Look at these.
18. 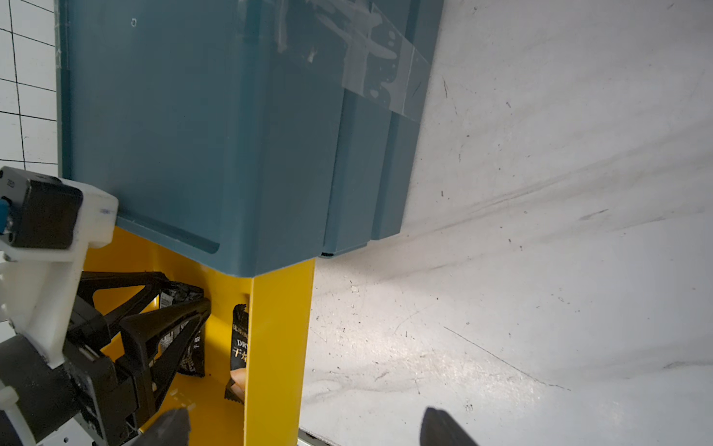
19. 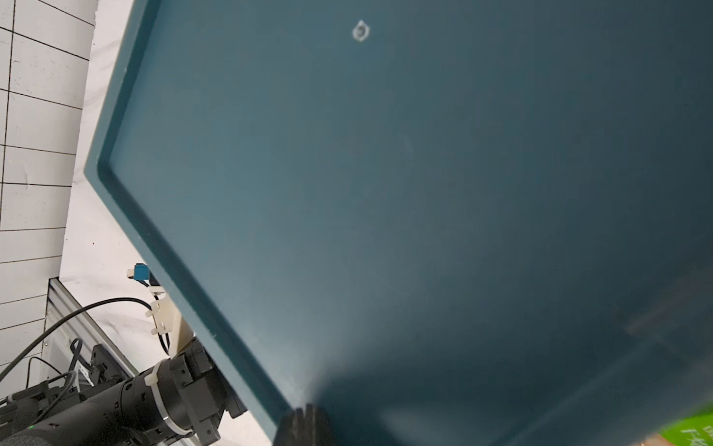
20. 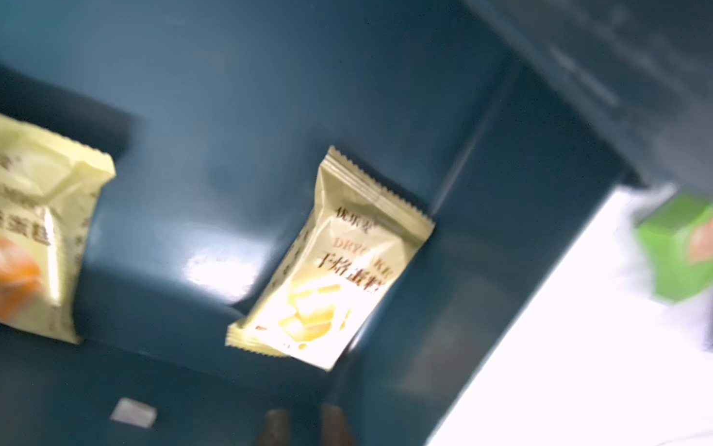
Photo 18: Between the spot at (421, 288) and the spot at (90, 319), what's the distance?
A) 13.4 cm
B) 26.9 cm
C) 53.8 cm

B

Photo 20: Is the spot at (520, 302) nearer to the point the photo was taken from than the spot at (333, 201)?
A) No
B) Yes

B

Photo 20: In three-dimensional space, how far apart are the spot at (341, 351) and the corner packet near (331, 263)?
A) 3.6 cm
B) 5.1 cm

B

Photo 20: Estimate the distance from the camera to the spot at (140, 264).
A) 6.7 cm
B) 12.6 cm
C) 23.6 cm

B

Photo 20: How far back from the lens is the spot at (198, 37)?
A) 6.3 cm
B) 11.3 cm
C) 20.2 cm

B

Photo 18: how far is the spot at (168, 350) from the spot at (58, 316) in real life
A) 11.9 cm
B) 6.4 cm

B

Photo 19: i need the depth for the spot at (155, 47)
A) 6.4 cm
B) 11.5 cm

B

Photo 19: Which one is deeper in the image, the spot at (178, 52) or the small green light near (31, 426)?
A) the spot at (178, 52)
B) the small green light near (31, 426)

B

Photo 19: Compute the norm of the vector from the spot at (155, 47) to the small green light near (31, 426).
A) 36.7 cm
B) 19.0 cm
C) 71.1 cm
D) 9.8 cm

B

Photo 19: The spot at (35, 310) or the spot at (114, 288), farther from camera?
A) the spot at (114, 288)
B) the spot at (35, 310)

B

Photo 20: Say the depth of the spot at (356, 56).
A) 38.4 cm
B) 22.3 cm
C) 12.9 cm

C

